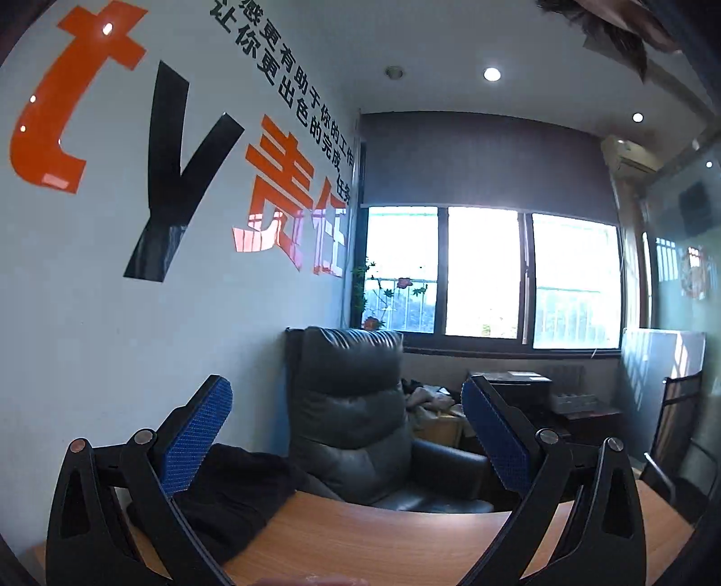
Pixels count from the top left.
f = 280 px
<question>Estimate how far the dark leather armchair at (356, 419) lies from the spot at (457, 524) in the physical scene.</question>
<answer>~2.0 ft</answer>
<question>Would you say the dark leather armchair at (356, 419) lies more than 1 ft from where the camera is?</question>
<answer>yes</answer>
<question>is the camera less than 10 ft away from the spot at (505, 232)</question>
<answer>yes</answer>
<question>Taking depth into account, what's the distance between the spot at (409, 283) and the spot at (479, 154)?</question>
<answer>~3.8 ft</answer>
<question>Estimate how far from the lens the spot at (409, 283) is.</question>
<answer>~6.5 ft</answer>
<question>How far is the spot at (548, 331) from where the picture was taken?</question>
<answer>~5.5 ft</answer>
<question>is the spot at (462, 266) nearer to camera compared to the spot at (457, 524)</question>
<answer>no</answer>
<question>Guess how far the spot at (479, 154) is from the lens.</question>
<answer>~5.8 ft</answer>
